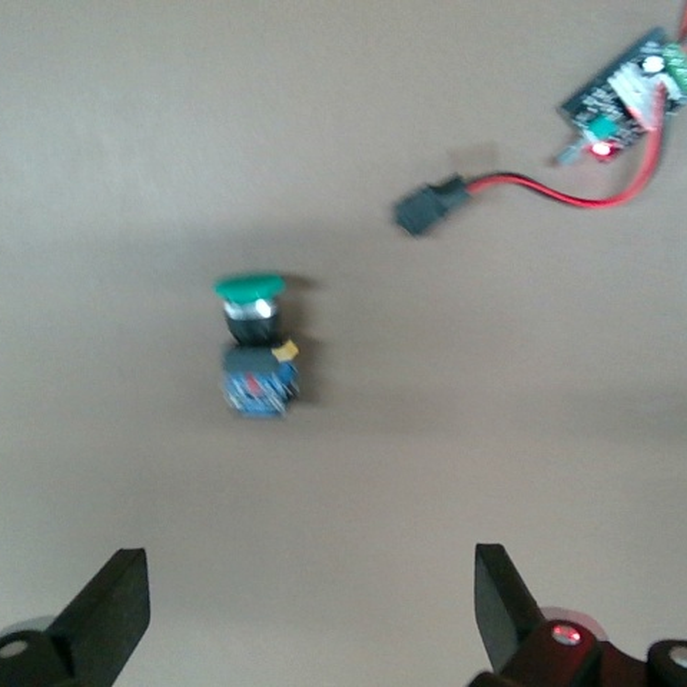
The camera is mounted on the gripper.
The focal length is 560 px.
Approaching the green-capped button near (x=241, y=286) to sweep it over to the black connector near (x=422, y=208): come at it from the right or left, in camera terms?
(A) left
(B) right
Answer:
A
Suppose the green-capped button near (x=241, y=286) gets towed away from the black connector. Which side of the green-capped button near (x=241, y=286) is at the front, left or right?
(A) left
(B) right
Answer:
A
